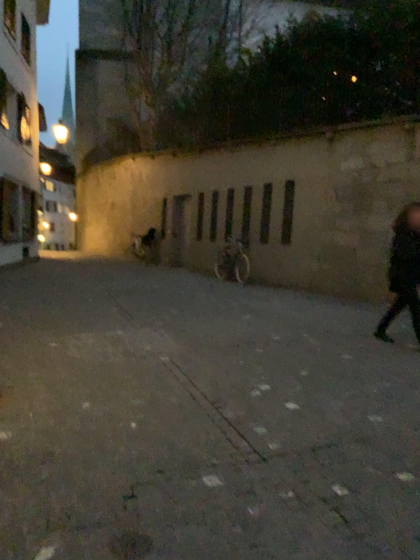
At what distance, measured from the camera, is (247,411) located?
11.5ft

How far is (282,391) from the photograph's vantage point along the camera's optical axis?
3912 mm

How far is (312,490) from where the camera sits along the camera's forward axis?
2506 mm

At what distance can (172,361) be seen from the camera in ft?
15.3

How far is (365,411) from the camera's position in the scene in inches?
139

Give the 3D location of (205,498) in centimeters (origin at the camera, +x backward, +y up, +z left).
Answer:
(-237, -114, 2)

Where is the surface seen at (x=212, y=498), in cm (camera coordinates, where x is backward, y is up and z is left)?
(-238, -114, -2)

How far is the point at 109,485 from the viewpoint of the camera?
8.02 feet

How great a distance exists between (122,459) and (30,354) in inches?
93.8

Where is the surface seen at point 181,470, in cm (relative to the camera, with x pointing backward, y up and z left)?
(-264, -111, 16)

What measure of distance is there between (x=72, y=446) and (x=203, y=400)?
45.5 inches

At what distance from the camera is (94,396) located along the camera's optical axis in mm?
3688

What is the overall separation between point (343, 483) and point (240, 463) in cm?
58

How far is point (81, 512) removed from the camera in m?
2.20

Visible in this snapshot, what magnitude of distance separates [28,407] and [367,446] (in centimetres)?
239

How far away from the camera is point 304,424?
330 centimetres
